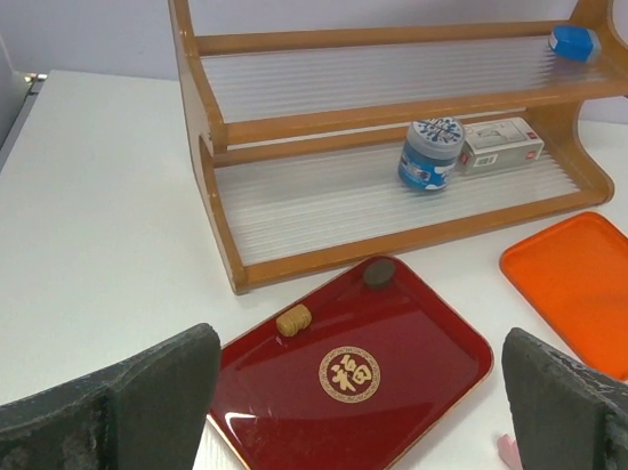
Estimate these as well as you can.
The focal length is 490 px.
(1) Give me the depth of the red tray at (317,436). Report lengths in centimetres.
Solution: 40.9 centimetres or so.
(2) Measure the sideways offset of the red tray at (317,436) from the jaws. Report lengths in centimetres.
Solution: Best guess: 4.5 centimetres to the left.
